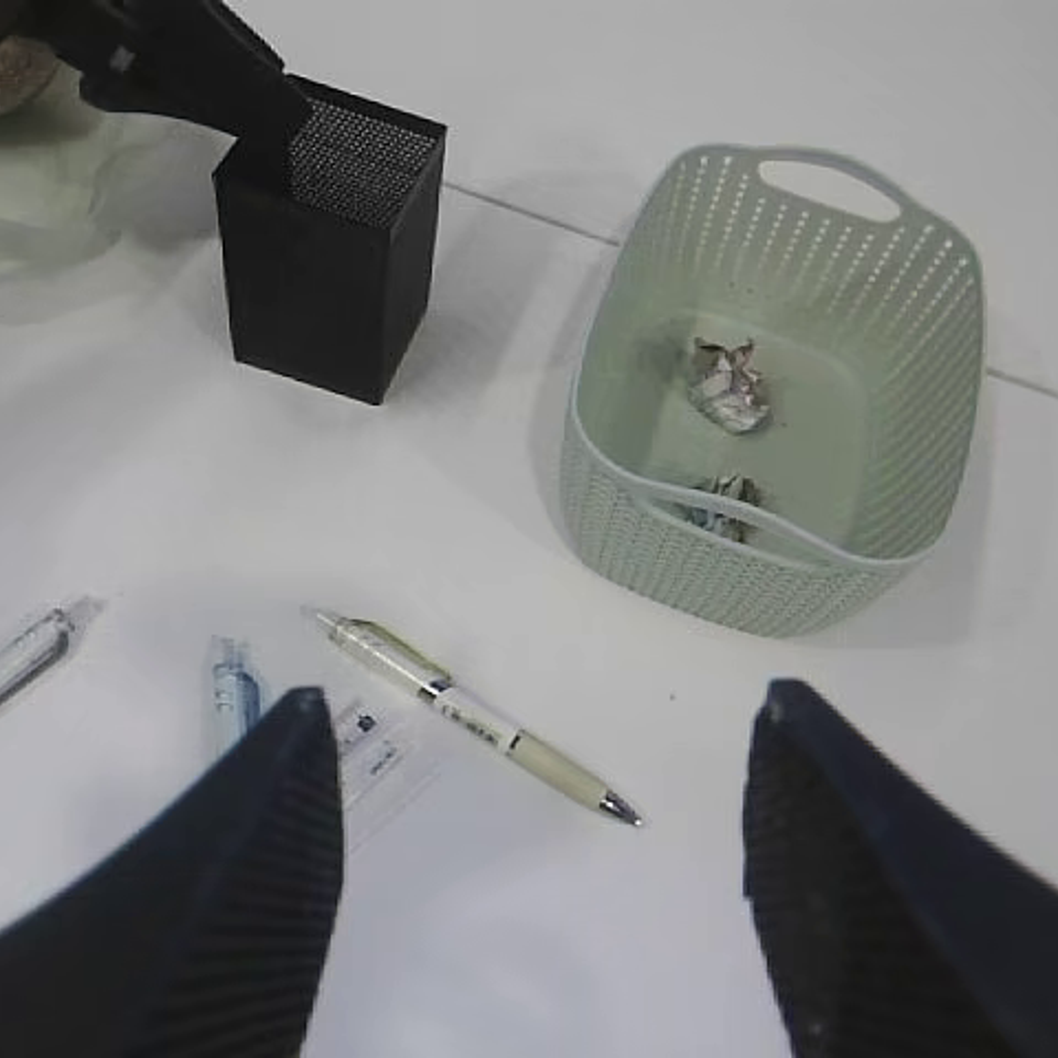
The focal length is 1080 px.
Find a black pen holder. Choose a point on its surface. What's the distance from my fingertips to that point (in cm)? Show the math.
Where the fingertips would meet: at (538, 713), depth: about 12.1 cm
Black pen holder: at (329, 219), depth: about 41.5 cm
Forward = object depth - fingertip depth = 41.5 - 12.1 = 29.4 cm
Right of the fingertips: about -8.3 cm
Down from the fingertips: about -12.8 cm
Straight-line distance = sqrt(forward^2 + right^2 + down^2) = sqrt(29.4^2 + (-8.3)^2 + (-12.8)^2) = 33.1 cm
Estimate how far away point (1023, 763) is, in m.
0.443
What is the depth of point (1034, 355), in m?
0.584
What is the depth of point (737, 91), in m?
0.684
